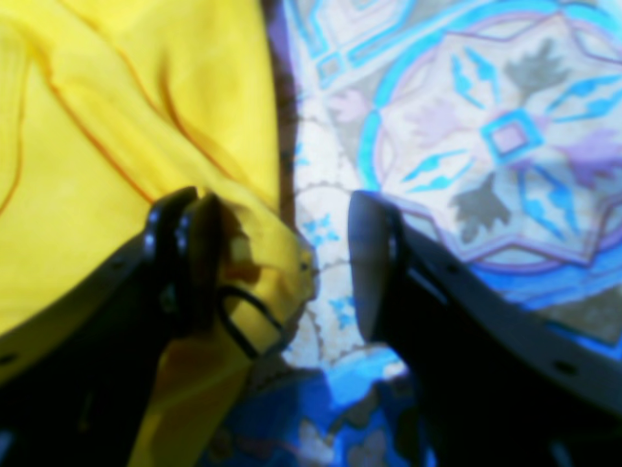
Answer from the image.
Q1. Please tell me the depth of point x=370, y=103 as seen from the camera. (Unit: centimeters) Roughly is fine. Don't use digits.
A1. Thirteen centimetres.

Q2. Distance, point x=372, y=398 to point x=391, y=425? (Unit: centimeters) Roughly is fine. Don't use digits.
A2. One centimetre.

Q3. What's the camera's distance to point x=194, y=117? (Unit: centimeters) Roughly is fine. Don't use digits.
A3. Thirteen centimetres.

